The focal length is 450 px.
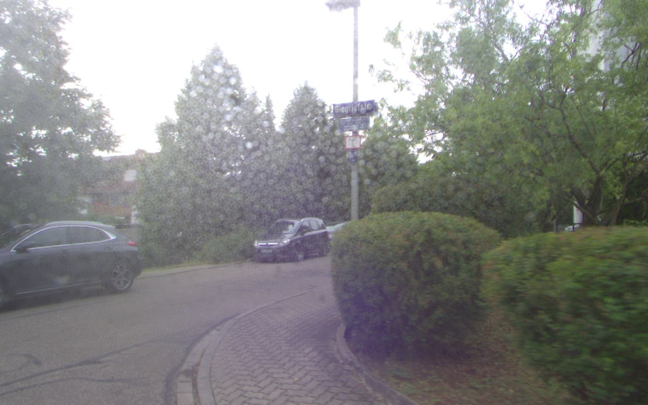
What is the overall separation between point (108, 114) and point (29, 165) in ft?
9.95

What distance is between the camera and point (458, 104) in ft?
28.7

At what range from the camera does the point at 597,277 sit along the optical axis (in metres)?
2.49

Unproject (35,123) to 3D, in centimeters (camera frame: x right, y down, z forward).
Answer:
(-699, -186, 1032)

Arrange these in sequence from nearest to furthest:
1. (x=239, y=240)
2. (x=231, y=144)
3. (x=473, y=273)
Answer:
(x=473, y=273) < (x=239, y=240) < (x=231, y=144)

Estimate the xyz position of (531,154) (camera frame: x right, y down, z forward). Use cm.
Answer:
(333, -74, 758)

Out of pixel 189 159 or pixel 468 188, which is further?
pixel 189 159

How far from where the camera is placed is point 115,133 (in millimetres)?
14419

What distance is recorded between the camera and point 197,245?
20.5 meters

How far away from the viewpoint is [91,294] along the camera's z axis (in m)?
9.00

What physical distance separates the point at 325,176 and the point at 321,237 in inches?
577

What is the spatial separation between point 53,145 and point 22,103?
1652 millimetres

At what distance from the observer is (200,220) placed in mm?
20317

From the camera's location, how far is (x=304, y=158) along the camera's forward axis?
93.0 feet

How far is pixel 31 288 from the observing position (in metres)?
7.34

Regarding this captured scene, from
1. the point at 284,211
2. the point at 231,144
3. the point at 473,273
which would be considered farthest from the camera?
the point at 284,211

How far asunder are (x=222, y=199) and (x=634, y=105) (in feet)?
53.5

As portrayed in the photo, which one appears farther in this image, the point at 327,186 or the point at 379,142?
the point at 327,186

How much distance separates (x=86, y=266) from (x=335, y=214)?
70.3 ft

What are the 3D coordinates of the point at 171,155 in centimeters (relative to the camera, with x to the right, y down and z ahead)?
(-703, -207, 2017)

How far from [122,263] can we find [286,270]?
5504 mm

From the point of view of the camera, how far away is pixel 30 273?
7.31 meters

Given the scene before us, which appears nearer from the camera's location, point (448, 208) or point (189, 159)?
point (448, 208)
